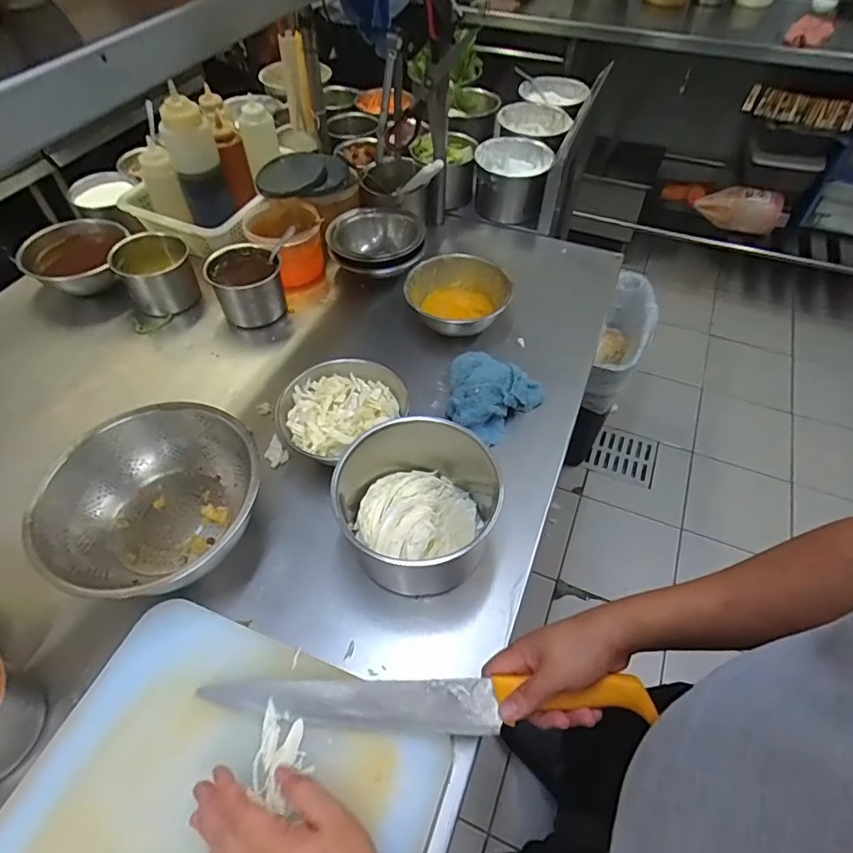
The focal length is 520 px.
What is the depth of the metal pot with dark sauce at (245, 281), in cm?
88.3
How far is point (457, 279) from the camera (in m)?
0.812
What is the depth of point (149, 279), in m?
0.852
